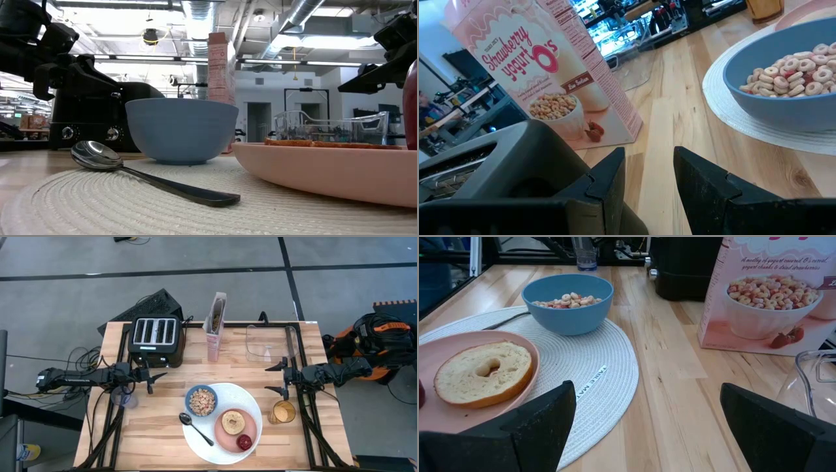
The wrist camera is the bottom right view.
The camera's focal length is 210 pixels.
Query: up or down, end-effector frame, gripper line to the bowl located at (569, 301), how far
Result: Up 0.014 metres
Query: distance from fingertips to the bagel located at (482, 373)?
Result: Roughly 0.258 metres
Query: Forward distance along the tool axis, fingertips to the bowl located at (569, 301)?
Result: Roughly 0.267 metres
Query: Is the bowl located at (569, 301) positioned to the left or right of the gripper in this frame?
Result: Left
